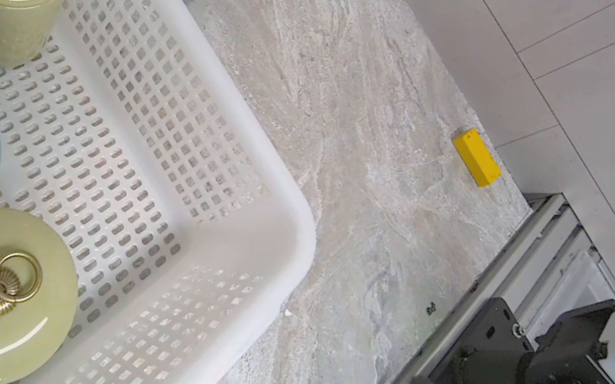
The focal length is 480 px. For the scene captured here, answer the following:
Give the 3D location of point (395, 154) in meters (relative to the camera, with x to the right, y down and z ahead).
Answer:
(0.088, -0.041, 0.562)

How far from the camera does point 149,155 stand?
371mm

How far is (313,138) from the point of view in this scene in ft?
1.624

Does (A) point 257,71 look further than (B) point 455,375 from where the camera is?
No

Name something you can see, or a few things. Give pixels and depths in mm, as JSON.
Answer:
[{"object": "yellow block", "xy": [478, 158], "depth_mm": 627}, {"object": "white basket", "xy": [291, 232], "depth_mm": 328}]

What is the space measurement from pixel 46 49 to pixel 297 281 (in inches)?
9.71

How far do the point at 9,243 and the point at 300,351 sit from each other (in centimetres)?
27.0

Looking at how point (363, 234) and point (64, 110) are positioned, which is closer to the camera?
point (64, 110)

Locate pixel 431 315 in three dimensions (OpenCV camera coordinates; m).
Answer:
(0.111, 0.108, 0.538)

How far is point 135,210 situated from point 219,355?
139mm

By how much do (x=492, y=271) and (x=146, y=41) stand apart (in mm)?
446

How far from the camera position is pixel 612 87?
2.059 ft

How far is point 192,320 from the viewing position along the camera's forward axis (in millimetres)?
308

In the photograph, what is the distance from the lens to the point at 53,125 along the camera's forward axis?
327 mm

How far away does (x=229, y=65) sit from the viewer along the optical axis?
1.473ft

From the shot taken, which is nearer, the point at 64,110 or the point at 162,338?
the point at 162,338

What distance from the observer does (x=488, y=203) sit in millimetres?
639

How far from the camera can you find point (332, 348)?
45.6cm
